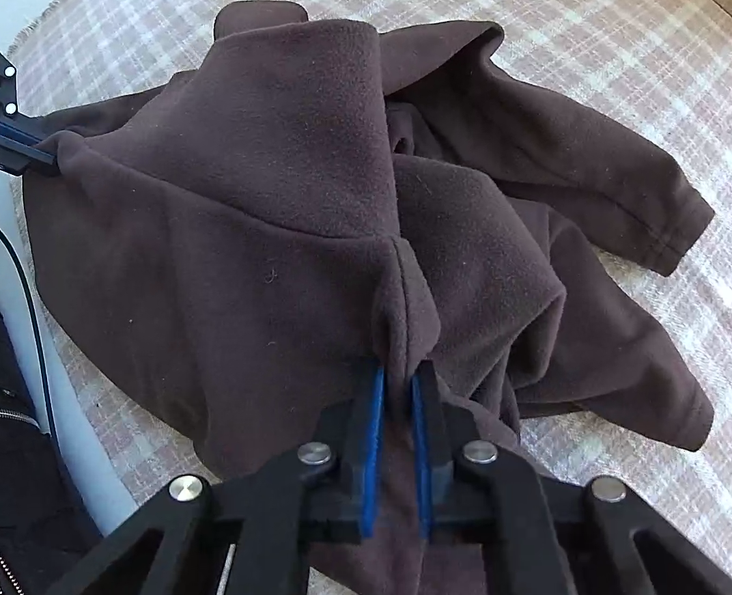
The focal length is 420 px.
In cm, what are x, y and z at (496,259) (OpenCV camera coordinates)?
(3.9, -1.1, 12.0)

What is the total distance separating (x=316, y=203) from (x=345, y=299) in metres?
0.028

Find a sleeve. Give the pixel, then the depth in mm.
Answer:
[635,189], 146 mm

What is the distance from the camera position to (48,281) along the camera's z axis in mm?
175

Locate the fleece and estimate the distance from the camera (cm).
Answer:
(273, 189), 11.7 cm

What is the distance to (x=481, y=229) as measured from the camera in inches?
4.74

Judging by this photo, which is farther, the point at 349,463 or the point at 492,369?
the point at 492,369

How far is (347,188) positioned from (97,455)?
0.715 ft

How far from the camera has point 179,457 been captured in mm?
191

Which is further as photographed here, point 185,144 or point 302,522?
point 185,144

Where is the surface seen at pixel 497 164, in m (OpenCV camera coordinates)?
(0.054, -0.055, 0.161)

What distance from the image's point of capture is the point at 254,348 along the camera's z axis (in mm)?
126

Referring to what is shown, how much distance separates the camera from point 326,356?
0.396ft

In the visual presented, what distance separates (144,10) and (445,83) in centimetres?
29.1

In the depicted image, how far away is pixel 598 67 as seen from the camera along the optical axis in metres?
0.183

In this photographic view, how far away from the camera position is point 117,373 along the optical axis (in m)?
0.169

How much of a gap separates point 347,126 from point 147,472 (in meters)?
0.202

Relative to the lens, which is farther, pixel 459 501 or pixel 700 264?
pixel 700 264

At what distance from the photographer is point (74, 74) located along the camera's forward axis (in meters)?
0.261
